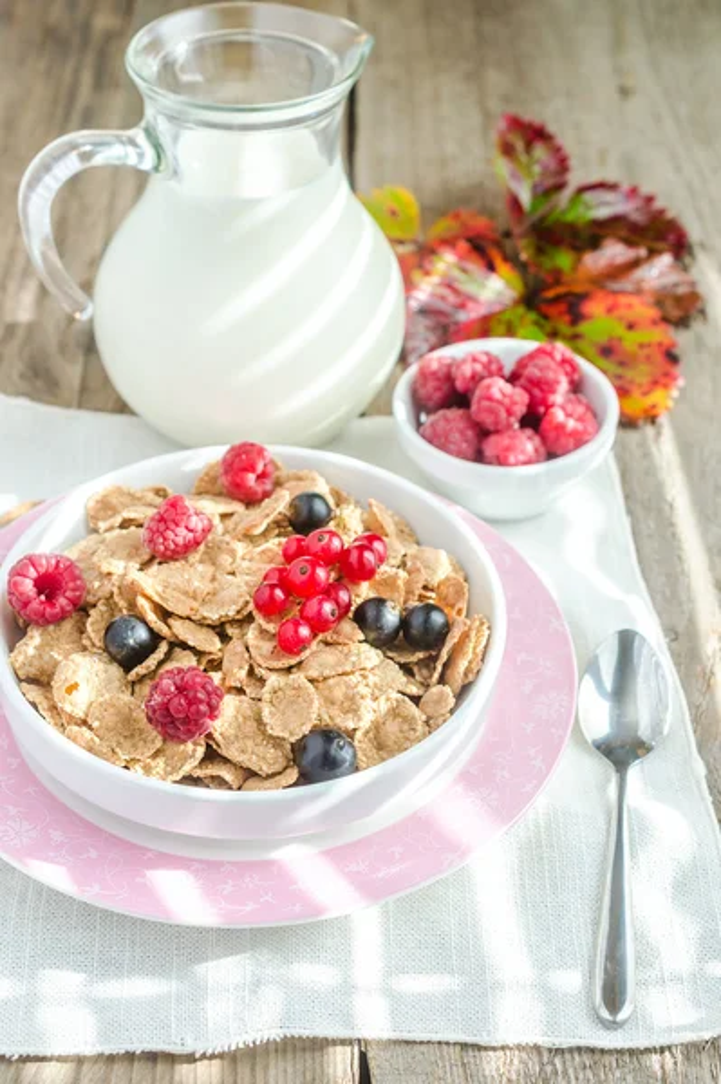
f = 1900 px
The cereal flake at pixel 290,707: how wide? Measure in inches. Reply in plain English.
Something like 0.7 inches.
Please work out how wide the raspberry at pixel 183,703 is. Measure in inches. Reply in plain English.
0.8 inches wide.
How far away does the raspberry at pixel 183,703 sit from the point where this was shot? Measure in inches. Reply in plain English.
Its depth is about 19.8 inches.
